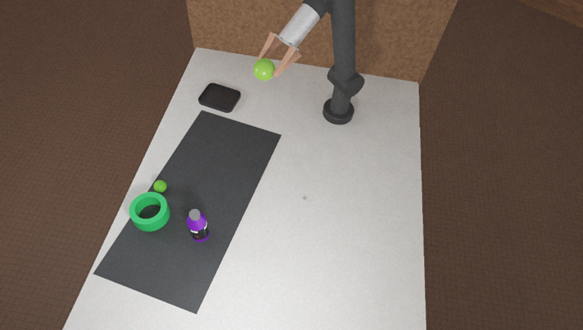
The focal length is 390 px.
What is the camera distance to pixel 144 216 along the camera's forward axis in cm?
122.1

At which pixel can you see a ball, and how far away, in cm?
[159,186], 124.3 cm

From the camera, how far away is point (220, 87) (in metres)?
1.557

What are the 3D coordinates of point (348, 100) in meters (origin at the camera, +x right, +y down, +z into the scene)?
(0.205, -0.232, 1.421)

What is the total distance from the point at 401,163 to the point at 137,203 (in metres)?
0.891

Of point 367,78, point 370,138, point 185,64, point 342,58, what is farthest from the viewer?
point 185,64

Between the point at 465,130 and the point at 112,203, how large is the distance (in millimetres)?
1989

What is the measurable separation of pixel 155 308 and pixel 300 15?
0.883 metres

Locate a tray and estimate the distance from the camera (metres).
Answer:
(219,97), 1.525 metres

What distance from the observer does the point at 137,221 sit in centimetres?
115.8

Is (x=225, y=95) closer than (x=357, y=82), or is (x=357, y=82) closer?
(x=357, y=82)

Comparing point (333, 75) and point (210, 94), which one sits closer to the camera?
point (333, 75)

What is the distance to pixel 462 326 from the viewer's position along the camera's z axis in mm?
1694

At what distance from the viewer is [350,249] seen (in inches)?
47.33

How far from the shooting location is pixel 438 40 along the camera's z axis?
1473mm

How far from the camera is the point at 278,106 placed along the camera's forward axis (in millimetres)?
1521

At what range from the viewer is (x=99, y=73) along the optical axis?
7.958ft

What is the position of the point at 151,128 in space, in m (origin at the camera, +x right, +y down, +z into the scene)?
(-0.782, -0.202, 2.203)

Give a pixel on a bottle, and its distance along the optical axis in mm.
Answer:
[198,225], 1108 mm

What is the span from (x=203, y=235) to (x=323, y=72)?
86.5 cm
